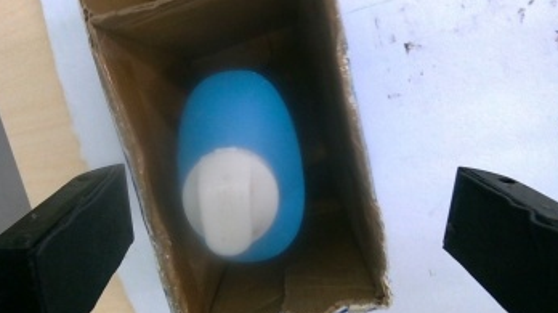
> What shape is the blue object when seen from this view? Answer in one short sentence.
It is a rounded oval.
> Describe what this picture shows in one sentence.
A blue bottle with a white cap sits inside an open cardboard box on a pale surface, with dark gripper fingers visible at the left and right edges.
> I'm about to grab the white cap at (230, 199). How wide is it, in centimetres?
Just about 3.1 centimetres.
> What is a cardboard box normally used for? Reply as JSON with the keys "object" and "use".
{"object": "cardboard box", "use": "holding, storing or shipping items"}
